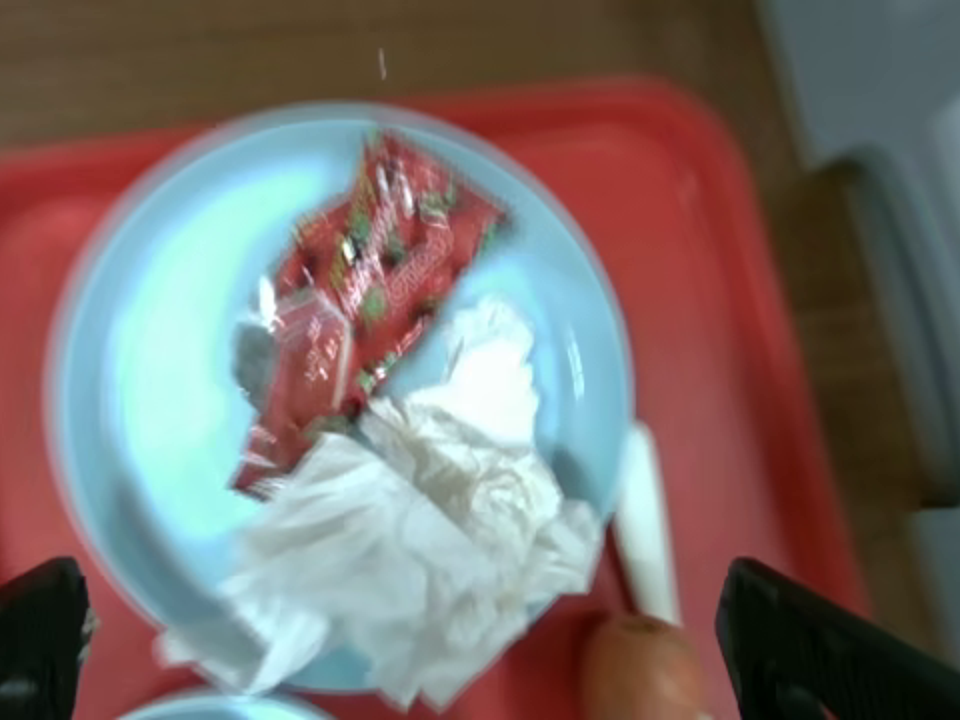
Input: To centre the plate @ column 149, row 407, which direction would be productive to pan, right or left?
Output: left
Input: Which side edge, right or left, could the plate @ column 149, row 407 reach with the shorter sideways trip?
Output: left
